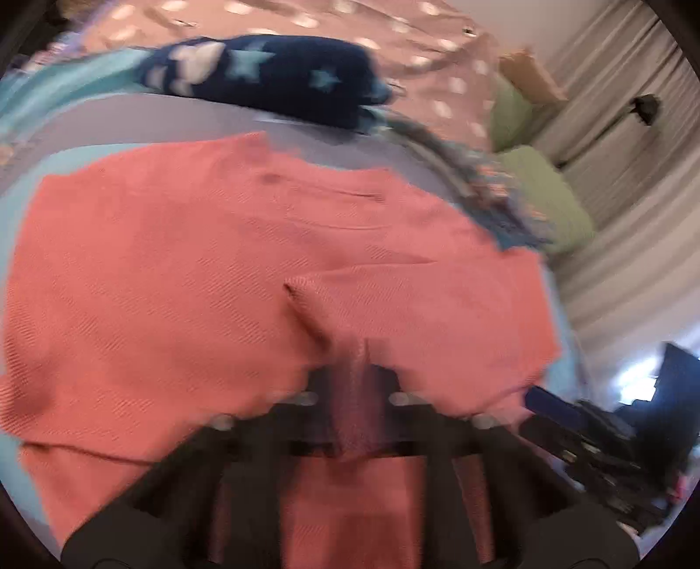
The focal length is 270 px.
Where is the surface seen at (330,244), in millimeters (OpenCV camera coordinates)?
(-12, -20, 165)

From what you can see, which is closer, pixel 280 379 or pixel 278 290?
pixel 280 379

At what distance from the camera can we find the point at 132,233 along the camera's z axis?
0.339ft

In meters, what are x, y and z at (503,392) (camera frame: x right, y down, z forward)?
(0.113, 0.085, 0.162)

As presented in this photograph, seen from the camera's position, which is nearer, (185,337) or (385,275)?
(185,337)

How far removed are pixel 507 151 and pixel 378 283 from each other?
1284 millimetres

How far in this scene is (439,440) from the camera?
0.061m

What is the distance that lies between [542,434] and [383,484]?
93 millimetres

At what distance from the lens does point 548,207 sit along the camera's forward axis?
82.3 cm

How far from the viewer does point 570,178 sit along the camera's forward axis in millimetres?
899

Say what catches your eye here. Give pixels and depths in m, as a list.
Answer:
- coral-pink ribbed garment (184,263): 0.113 m

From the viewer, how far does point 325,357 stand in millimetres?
128

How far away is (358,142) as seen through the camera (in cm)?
26.5

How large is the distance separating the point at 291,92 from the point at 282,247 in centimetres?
18.2

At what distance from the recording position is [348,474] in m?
0.101

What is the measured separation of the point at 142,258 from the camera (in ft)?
0.333

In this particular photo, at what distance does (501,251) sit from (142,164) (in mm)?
353

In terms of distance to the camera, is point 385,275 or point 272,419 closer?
point 272,419
